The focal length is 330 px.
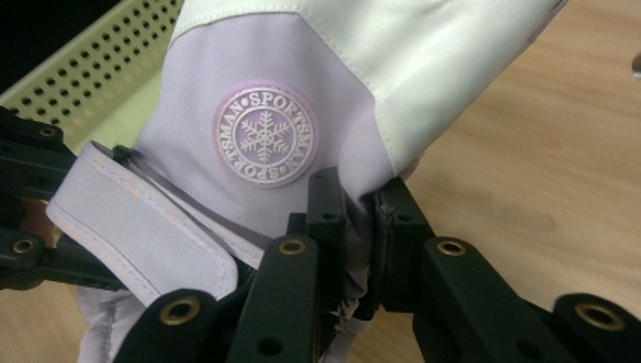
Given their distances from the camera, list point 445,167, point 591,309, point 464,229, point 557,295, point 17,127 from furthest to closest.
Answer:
point 445,167 > point 464,229 > point 557,295 > point 17,127 > point 591,309

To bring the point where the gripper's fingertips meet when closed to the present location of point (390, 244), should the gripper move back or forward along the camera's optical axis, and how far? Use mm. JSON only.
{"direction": "back", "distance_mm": 33}

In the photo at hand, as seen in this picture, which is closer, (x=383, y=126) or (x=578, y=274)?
(x=383, y=126)

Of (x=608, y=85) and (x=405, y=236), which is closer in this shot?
(x=405, y=236)

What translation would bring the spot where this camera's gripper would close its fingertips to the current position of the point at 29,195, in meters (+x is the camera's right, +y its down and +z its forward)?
(-0.113, -0.001, 0.005)

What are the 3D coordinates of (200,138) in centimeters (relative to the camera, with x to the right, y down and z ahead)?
(-3.6, -1.3, 9.9)

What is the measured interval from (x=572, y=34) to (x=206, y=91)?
343mm

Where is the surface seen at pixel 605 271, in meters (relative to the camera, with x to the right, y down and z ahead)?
(0.171, 0.054, 0.196)

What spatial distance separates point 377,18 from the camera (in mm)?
88

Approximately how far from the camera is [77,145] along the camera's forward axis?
38.3 cm

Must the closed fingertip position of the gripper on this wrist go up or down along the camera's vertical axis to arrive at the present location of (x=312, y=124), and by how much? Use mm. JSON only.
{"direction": "up", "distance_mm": 23}

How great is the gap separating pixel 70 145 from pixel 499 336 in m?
0.462

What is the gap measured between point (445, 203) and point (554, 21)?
0.717 feet

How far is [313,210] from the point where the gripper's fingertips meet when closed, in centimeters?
3.3

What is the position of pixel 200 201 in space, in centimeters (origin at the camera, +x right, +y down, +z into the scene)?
(-3.8, 0.7, 10.6)

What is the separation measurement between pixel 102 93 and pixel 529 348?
18.14 inches

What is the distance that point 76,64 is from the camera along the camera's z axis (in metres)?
0.359

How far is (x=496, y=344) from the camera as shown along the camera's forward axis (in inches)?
1.82

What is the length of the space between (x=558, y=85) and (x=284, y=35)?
27.8 cm

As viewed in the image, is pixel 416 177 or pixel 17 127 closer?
pixel 17 127

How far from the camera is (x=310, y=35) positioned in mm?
88

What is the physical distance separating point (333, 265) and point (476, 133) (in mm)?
232

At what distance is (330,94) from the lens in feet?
0.306

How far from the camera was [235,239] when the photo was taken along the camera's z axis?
0.093 m

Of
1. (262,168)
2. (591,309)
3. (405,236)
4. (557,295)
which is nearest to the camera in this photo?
(591,309)

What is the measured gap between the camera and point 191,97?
9.6 cm

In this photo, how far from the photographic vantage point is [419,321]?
0.262ft
